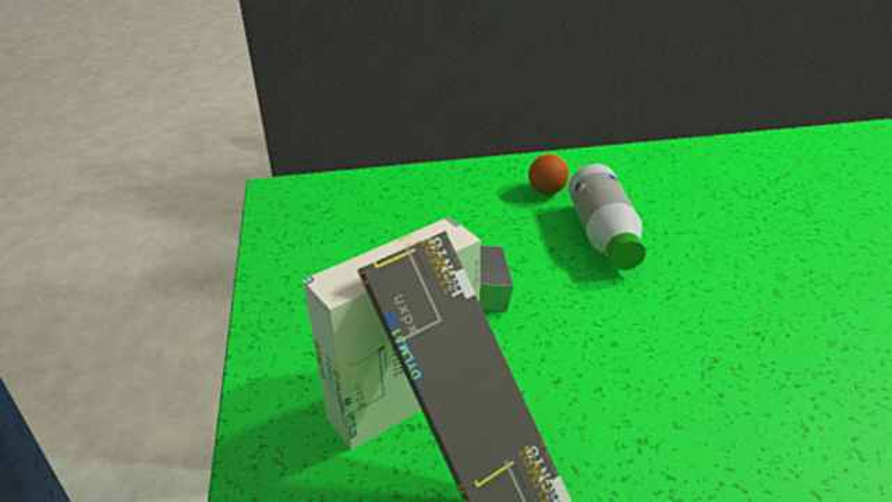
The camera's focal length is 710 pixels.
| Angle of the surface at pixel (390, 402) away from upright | 0° |
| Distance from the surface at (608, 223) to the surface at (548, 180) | 102 mm |
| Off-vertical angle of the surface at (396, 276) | 44° |
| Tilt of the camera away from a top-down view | 53° |
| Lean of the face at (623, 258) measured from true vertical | 0° |
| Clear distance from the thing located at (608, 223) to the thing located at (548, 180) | 12 mm |
